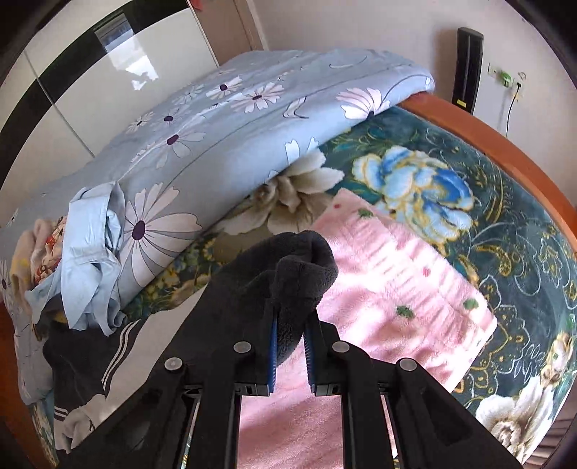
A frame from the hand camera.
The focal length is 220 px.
Find the distance between the pink towel at x=396, y=288 and the camera. (Unit: centimeters) Round it. Use a full sentence. -> Looking through the camera, the pink towel at x=396, y=288 is about 15 centimetres away.
Say whether the spot at x=231, y=371 sits closer to the lens than the spot at x=280, y=372 does. (yes/no) -> Yes
Distance between the pink towel at x=396, y=288 and the spot at x=100, y=284 please
(Unit: centimeters) Round it. Use a full sentence. -> The distance from the pink towel at x=396, y=288 to the spot at x=100, y=284 is 40 centimetres.
How far away does the spot at x=100, y=284 sit from the point where this was shot? (Unit: centimeters) Round it. Use a full sentence. -> The picture puts the spot at x=100, y=284 at a depth of 25 centimetres.
What is the Euclidean distance between the spot at x=280, y=372 and the spot at x=357, y=159? (Unit: centimeters) Round it. Use a full sentence. -> In the real scene, the spot at x=280, y=372 and the spot at x=357, y=159 are separated by 32 centimetres, point to point.
what is distance of the spot at x=375, y=263 to the camera
(Unit: centimeters) Round it. Use a full sentence. -> The distance from the camera to the spot at x=375, y=263 is 16 centimetres.
Calculate the distance from the spot at x=418, y=303 to the spot at x=393, y=382. (Unit: centimeters) Round it. Use a full sentence. -> The distance from the spot at x=418, y=303 to the spot at x=393, y=382 is 11 centimetres.
